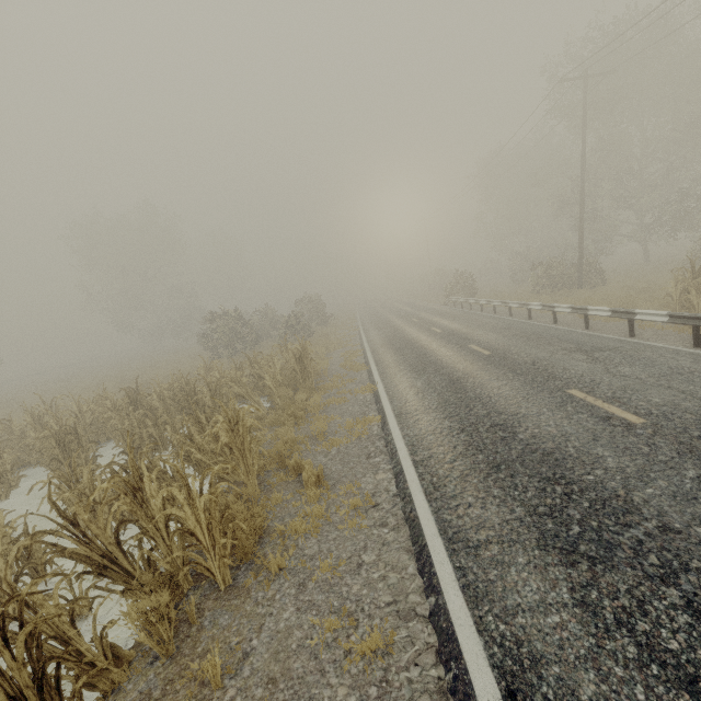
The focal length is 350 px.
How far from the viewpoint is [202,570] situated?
161 inches

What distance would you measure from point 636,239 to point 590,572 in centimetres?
3027

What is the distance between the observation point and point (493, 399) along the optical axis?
7520mm

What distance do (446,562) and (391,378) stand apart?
294 inches

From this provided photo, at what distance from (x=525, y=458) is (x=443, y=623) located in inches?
110

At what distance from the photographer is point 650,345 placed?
9.15m

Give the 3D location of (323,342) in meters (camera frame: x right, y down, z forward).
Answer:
(-1.63, -0.50, 21.27)

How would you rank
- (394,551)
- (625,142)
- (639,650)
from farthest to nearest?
(625,142), (394,551), (639,650)

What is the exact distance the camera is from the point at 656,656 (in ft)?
8.14

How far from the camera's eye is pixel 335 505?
5227 millimetres

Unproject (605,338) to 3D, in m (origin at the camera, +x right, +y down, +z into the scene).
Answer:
(7.65, -0.35, 10.52)

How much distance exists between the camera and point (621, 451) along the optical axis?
4789 mm

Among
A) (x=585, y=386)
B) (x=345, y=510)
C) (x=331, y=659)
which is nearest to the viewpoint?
(x=331, y=659)

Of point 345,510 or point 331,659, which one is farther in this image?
point 345,510

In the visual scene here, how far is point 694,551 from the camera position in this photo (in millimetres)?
3154

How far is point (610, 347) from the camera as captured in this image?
948 centimetres

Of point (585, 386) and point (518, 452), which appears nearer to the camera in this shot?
point (518, 452)

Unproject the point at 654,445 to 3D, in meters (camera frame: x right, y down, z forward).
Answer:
(4.14, 1.29, 4.77)

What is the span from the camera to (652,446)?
476 centimetres

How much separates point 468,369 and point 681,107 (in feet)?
85.3

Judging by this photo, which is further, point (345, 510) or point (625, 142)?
point (625, 142)
